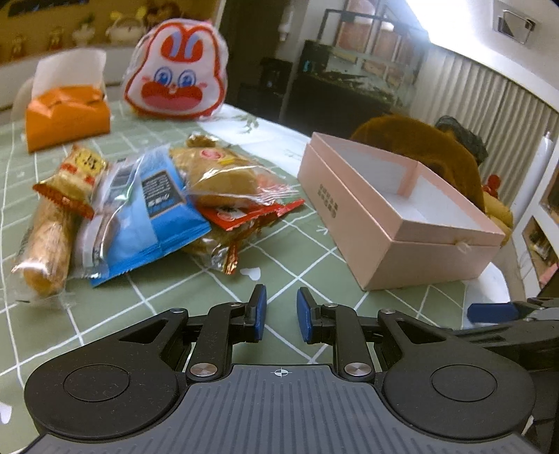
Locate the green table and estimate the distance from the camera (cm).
x=307, y=258, 21 centimeters
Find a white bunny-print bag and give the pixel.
The camera can't see the white bunny-print bag from here.
